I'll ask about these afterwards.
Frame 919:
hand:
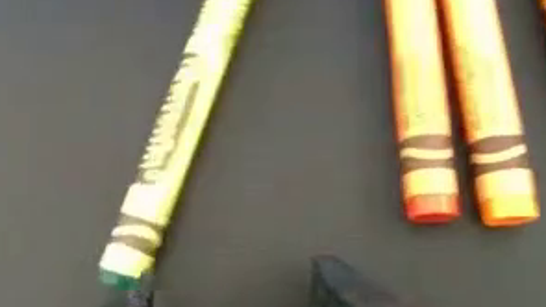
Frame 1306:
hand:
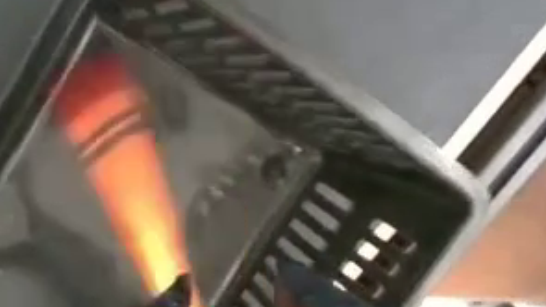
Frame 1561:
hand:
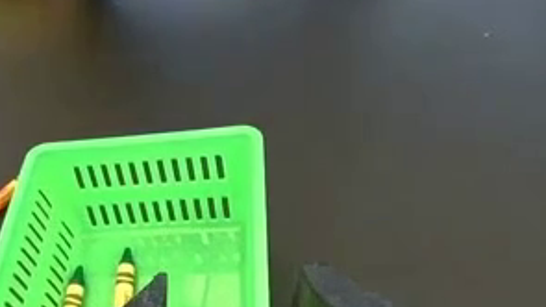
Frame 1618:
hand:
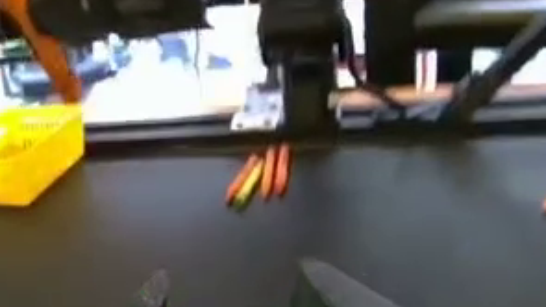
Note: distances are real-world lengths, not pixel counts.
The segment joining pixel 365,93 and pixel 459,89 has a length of 112 millimetres.
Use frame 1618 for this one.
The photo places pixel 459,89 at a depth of 632 millimetres.
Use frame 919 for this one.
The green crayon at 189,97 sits 116 millimetres from the camera.
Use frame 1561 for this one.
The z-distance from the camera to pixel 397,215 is 309 millimetres.
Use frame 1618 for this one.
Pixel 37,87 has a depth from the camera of 2881 millimetres.
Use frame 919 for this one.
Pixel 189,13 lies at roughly 129 millimetres from the camera.
